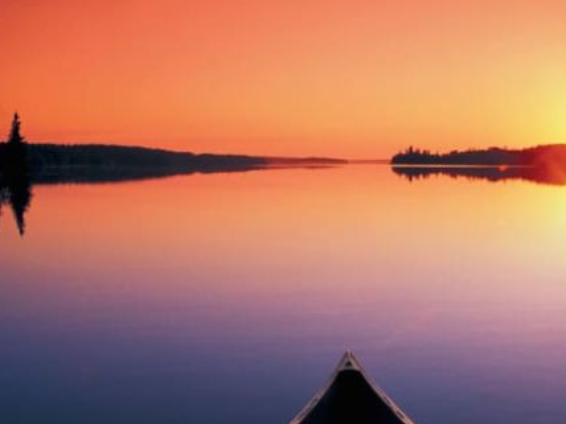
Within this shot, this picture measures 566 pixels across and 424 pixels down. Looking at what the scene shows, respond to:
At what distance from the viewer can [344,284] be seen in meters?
33.5

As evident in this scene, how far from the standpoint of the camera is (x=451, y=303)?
1144 inches

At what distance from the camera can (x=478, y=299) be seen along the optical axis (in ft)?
97.8

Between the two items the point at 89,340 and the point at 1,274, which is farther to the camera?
the point at 1,274

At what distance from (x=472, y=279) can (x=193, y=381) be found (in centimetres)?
2023

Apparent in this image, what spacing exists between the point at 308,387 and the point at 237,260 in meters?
21.9

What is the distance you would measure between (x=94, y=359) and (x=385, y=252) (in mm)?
25870

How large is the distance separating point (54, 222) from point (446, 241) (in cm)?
3620

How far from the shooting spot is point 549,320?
25.9 meters

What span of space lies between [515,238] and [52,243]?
35809 mm

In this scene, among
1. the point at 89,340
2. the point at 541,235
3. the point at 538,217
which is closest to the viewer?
the point at 89,340

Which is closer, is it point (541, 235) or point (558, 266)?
point (558, 266)

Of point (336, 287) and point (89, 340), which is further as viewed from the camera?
point (336, 287)

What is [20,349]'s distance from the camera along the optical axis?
75.4ft

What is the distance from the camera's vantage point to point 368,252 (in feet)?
143

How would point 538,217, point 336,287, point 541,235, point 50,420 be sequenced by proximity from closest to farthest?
point 50,420, point 336,287, point 541,235, point 538,217

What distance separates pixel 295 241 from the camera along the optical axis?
49.3 meters

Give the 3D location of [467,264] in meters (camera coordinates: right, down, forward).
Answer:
(11.62, 3.34, 39.13)

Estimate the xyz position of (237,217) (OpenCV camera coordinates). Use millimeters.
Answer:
(-4606, 541, 66361)

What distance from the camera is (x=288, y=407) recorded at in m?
17.4

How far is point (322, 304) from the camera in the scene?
29.2 meters

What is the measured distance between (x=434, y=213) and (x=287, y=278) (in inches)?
1541

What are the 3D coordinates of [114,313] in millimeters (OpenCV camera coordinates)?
(-7020, 4273, 27562)
